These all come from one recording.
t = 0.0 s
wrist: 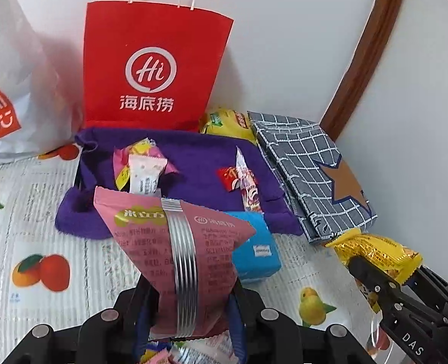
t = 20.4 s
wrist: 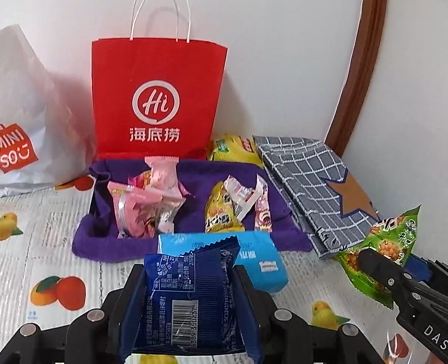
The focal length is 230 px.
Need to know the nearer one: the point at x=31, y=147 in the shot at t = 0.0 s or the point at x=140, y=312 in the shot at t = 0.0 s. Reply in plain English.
It's the point at x=140, y=312 in the shot at t = 0.0 s.
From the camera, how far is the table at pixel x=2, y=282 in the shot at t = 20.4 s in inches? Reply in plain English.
Roughly 7.6 inches.
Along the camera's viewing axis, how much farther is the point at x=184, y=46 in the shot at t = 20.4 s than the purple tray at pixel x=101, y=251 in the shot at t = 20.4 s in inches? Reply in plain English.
About 2.8 inches further away.
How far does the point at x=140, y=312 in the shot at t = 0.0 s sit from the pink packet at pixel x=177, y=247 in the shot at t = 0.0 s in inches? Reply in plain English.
roughly 1.1 inches
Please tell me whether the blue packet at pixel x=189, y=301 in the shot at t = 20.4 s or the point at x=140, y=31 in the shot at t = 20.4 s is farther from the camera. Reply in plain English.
Probably the point at x=140, y=31 in the shot at t = 20.4 s.
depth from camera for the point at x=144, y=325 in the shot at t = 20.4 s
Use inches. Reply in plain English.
Looks like 3.2 inches.
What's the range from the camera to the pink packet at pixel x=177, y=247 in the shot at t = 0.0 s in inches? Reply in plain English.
I'd estimate 3.3 inches.
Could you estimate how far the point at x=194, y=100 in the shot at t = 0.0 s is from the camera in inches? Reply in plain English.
Looks like 16.1 inches.
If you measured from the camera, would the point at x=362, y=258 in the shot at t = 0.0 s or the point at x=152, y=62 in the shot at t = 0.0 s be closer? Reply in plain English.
It looks like the point at x=362, y=258 in the shot at t = 0.0 s is nearer.
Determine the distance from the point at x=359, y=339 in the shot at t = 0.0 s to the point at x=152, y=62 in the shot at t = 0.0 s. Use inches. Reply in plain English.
roughly 22.3 inches
